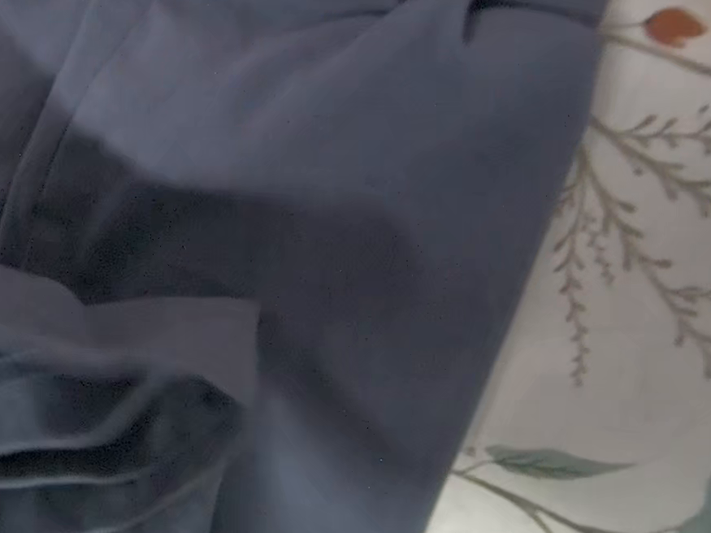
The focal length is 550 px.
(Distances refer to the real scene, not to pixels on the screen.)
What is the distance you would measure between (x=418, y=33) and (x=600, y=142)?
0.05 m

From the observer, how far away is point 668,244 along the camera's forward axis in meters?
0.15

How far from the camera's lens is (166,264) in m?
0.14

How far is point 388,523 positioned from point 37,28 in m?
0.16

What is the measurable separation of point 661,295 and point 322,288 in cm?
7.5

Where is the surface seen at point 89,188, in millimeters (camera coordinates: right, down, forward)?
(-73, -21, 138)

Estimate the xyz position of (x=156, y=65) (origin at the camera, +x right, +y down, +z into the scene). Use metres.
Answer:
(-0.053, -0.050, 0.138)

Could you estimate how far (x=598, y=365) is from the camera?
14.8cm

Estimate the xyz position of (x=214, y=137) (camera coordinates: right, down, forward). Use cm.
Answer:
(-3.6, -3.1, 13.7)

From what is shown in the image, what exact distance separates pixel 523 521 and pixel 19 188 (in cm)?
15.6

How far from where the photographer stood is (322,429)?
14.3cm

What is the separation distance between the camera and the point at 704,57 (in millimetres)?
152

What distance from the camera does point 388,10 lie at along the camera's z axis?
0.463ft

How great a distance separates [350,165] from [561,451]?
8.0 cm

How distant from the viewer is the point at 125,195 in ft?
0.45

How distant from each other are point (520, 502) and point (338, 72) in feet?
0.35

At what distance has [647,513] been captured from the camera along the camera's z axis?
14.6 centimetres

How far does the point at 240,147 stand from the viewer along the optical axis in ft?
0.45
